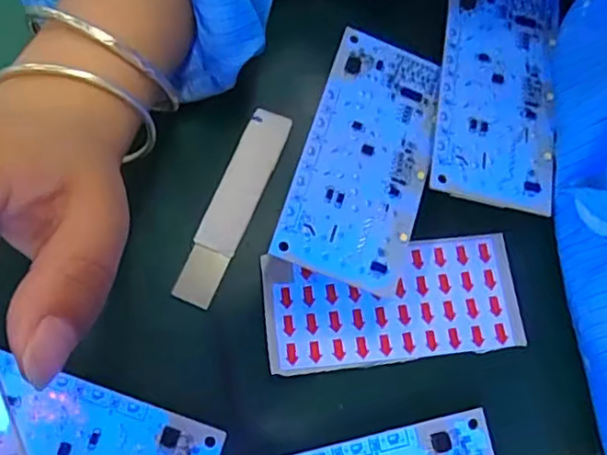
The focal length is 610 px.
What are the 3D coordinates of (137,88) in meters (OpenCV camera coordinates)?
(-0.059, -0.049, 0.214)

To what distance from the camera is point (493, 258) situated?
27.8 centimetres

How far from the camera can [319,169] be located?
261 mm

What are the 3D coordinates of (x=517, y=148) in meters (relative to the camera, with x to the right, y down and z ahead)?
(0.094, -0.035, 0.275)

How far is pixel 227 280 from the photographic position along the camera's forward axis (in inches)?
10.46

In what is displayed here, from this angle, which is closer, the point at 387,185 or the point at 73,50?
the point at 73,50

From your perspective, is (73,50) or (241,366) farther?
(241,366)

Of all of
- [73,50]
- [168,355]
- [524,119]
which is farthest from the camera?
[524,119]

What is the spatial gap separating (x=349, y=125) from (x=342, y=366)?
4.10 inches

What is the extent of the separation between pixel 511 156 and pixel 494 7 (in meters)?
0.075

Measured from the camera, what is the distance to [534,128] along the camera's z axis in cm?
27.9

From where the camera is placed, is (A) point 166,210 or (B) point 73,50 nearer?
(B) point 73,50

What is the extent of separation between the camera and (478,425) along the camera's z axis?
0.239m

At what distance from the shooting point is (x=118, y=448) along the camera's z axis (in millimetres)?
225

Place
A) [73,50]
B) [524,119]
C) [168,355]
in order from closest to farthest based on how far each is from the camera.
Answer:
[73,50]
[168,355]
[524,119]

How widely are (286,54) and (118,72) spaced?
0.446ft

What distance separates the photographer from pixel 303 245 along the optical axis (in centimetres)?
24.9

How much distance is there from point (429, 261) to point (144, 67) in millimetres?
147

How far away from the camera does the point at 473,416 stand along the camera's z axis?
0.785ft

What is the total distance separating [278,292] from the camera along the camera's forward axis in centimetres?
26.4

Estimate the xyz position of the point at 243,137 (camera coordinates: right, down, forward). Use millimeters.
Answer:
(-28, -42, 282)

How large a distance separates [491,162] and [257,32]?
11.4 centimetres

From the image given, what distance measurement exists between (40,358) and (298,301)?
0.147 meters
